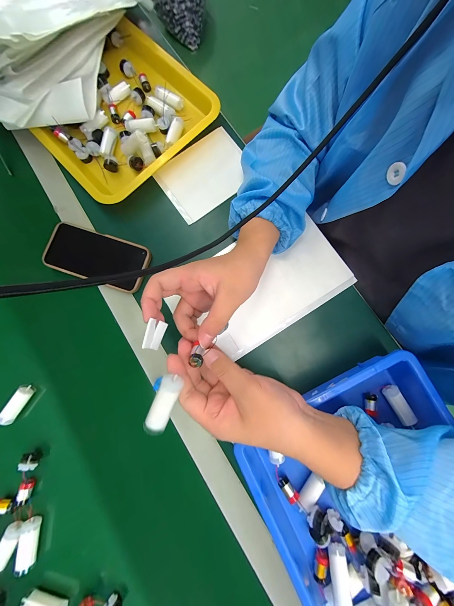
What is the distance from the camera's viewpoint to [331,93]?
0.757 ft

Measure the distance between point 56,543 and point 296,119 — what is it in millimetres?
674

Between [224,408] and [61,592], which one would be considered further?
[61,592]

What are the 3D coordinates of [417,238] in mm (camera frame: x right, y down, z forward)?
(189, -65, 210)

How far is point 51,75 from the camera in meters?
0.35

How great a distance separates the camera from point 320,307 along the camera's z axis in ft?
1.12

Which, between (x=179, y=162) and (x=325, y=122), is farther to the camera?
(x=179, y=162)

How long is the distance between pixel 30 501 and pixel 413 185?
61.7cm

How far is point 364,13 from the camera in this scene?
0.582ft

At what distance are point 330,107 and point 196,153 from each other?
234 mm

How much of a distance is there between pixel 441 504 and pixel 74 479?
472mm

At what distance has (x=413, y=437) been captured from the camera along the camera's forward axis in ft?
0.72

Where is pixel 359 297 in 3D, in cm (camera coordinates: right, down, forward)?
(20.6, -1.2, 34.4)

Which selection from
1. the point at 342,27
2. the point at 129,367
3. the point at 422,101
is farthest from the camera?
the point at 129,367

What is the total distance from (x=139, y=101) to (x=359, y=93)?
37.1cm

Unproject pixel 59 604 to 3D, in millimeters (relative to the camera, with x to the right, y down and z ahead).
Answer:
(-213, 384, 353)

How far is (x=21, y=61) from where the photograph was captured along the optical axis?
34.0 cm

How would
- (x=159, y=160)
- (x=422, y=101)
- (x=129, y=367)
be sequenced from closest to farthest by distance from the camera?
(x=422, y=101) → (x=159, y=160) → (x=129, y=367)

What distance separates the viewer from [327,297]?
0.34 m

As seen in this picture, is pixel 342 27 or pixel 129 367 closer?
pixel 342 27

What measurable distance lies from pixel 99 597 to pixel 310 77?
73.1 cm

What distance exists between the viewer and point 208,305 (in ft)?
0.96

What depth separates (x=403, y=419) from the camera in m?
0.30
